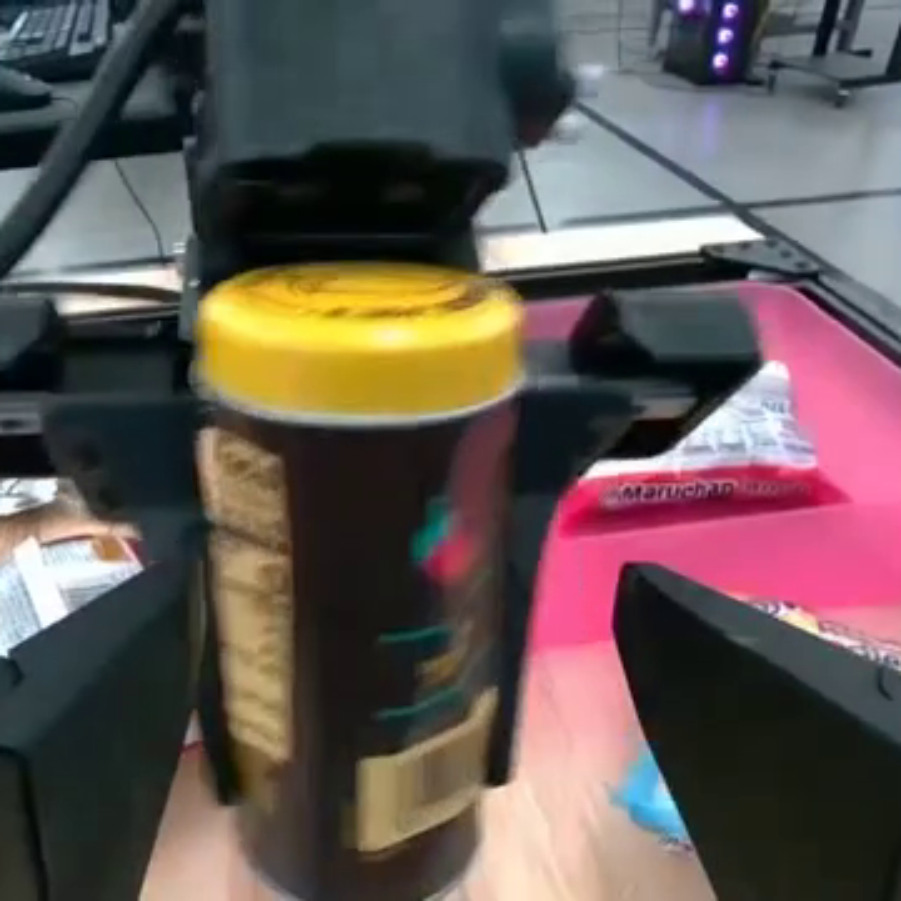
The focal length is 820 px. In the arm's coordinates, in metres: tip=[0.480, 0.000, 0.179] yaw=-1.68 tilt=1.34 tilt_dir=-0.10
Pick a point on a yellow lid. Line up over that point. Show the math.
Yellow lid: at (361, 346)
Going straight down, the gripper lands at: (420, 765)
Gap right in the picture ~ -0.007 m
Gap up in the picture ~ 0.014 m
Picture right, in the arm's axes = (cos(yaw), sin(yaw)) = (cos(-1.68), sin(-1.68)) = (-0.109, -0.994)
Picture up, in the arm's axes = (-sin(yaw), cos(yaw)) = (0.994, -0.109)
Move = gap right * picture right + gap up * picture up = -0.007 * (-0.109, -0.994) + 0.014 * (0.994, -0.109) = (0.015, 0.005) m
Goal = tip + move = (0.480, 0.000) + (0.015, 0.005) = (0.495, 0.005) m
Length of the move = sqrt(0.015**2 + 0.005**2) = 0.016 m
Lined up to begin with (within 0.02 m)? 0.016 < 0.02, so yes
